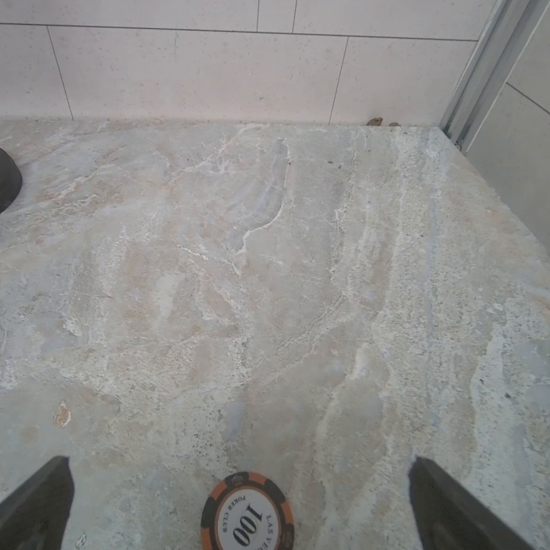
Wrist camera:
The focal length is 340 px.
Query: I'm teleoperating. How do I nudge the gripper in its own frame to get to the orange poker chip at <246, 519>?
Result: 0.3 cm to the right, then 6.7 cm down, then 2.7 cm forward
